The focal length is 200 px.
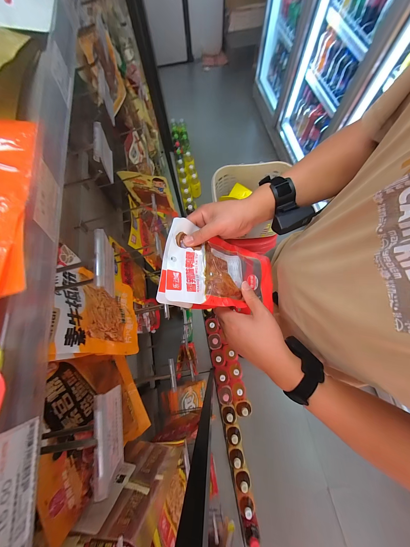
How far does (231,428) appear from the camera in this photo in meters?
1.003

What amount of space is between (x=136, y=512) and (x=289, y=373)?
0.834 ft

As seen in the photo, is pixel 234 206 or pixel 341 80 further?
pixel 341 80

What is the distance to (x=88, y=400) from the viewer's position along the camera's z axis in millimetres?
280

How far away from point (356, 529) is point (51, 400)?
70.17 inches

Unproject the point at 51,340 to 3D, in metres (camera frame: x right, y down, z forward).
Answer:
(-0.191, 0.083, 0.248)

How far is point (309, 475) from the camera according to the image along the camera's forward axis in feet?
3.932

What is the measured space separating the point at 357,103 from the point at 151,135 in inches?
41.88

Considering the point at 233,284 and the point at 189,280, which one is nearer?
the point at 189,280

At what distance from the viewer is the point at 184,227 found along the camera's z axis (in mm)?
346

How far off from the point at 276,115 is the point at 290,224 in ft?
6.085

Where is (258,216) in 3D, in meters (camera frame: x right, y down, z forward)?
(0.094, -0.100, 0.354)

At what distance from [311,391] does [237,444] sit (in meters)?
0.942

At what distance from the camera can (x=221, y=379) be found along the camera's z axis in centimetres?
104.6

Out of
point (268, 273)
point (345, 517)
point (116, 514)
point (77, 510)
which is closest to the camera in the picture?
point (77, 510)

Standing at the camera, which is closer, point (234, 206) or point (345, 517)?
point (234, 206)

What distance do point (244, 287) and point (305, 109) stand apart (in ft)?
6.014

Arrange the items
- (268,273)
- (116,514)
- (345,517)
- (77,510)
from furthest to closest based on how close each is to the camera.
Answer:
(345,517)
(268,273)
(116,514)
(77,510)

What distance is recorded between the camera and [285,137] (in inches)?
66.51

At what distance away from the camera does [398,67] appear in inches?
34.50

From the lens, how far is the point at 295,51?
1.411m

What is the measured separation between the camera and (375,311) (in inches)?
8.39

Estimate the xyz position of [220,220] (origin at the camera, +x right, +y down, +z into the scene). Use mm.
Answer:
(26, -88, 333)
